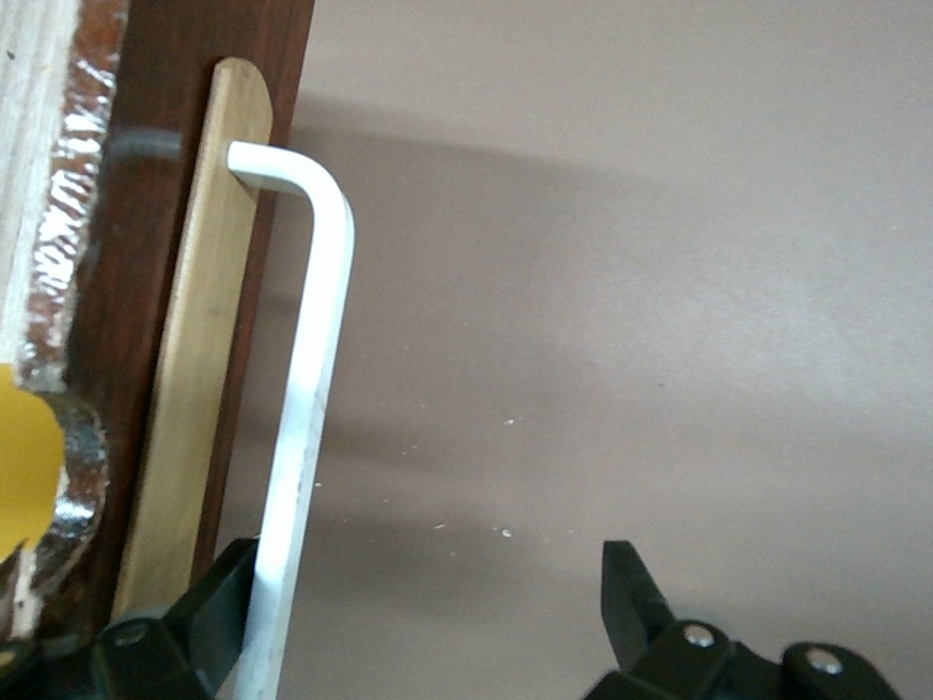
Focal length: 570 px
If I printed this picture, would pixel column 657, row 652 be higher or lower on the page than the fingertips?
lower

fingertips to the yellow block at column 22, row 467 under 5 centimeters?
no

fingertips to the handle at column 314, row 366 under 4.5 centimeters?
no

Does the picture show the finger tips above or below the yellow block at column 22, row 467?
below

